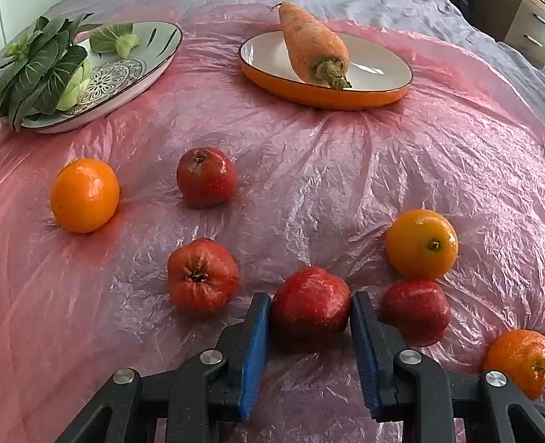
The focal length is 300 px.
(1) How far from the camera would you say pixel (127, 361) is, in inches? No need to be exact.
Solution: 4 inches
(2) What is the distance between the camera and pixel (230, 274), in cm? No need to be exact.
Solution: 12 centimetres
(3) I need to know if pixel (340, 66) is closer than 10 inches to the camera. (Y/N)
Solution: Y
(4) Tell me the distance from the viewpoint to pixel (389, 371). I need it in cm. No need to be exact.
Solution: 7 centimetres
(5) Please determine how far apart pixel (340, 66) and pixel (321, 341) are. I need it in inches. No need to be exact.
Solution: 8 inches
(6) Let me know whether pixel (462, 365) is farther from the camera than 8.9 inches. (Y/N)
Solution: N
